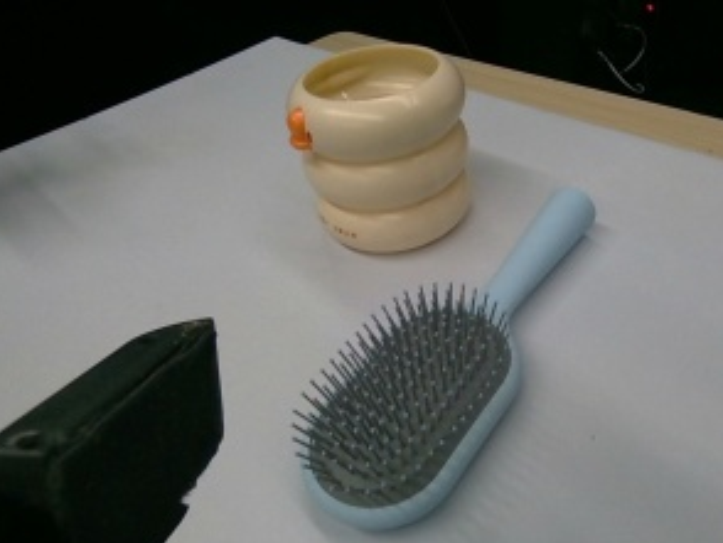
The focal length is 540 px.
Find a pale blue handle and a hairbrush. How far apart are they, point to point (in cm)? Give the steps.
Pale blue handle: pixel (564, 219), depth: about 30.9 cm
Hairbrush: pixel (419, 384), depth: about 23.6 cm
Difference across the image: about 11.7 cm
Depth difference = 30.9 - 23.6 = 7.3 cm
Total distance = sqrt(difference across the image^2 + depth difference^2) = sqrt(11.7^2 + 7.3^2) = 13.8 cm
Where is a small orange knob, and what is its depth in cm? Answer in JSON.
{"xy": [296, 119], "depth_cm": 28.6}
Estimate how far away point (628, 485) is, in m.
0.217
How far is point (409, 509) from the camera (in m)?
0.206
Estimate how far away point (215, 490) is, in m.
0.237
